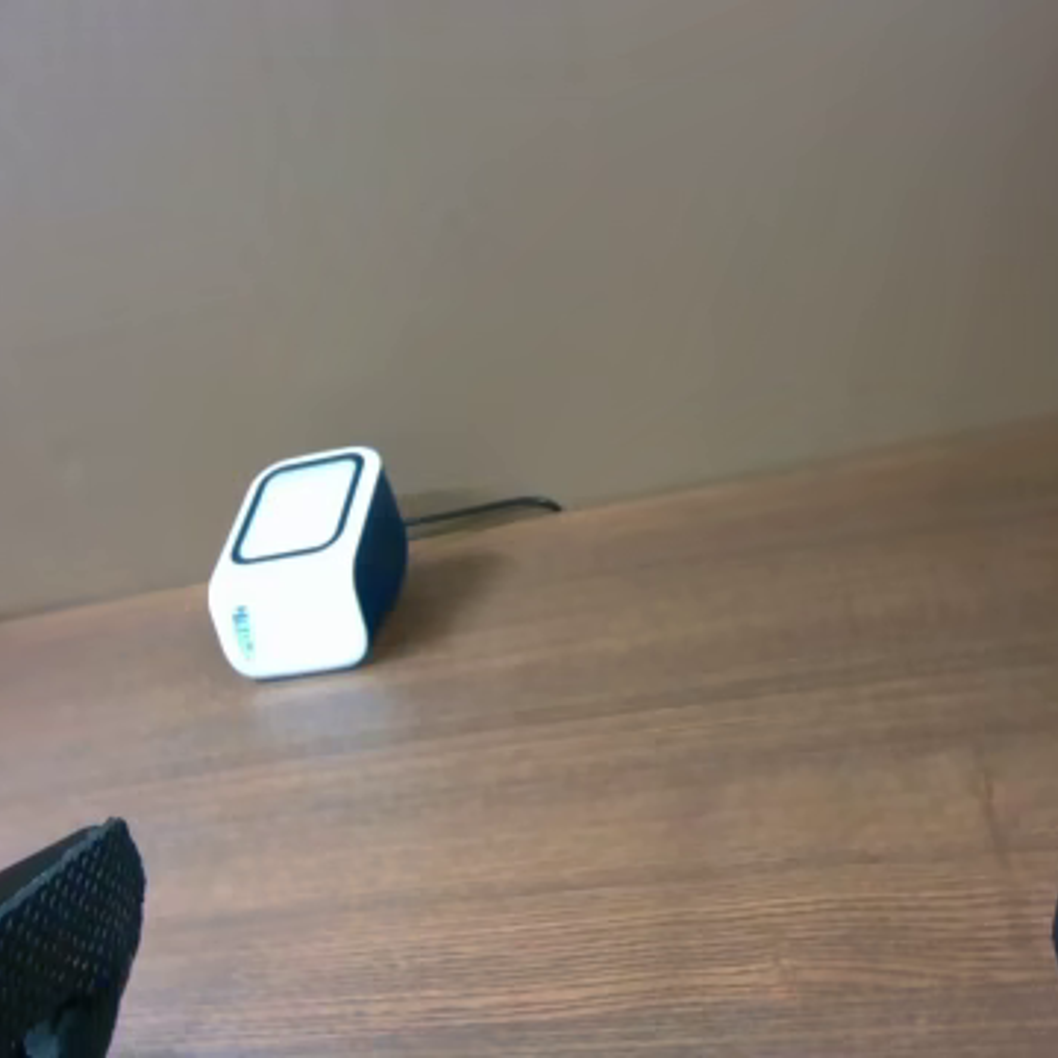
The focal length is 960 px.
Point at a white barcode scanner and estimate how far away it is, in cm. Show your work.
Pixel: (310, 568)
Edges: (214, 577), (406, 549)
Span in the image = sqrt((406 - 214)^2 + (577 - 549)^2) = 194 px
Physical span ≈ 11.1 cm
Distance = focal length * physical span / span in the image = 960 * 11.1 / 194 = 54.9 cm
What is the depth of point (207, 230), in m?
0.581
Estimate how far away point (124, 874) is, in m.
0.092
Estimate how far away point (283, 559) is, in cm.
51.9
